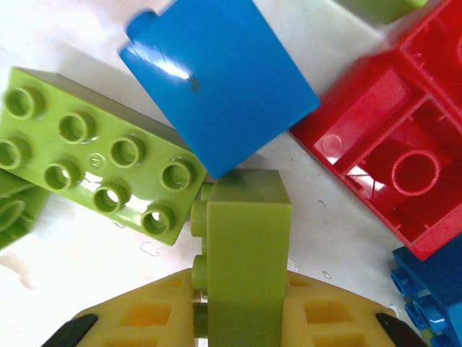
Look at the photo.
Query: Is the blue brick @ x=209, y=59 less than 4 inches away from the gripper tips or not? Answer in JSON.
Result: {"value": true}
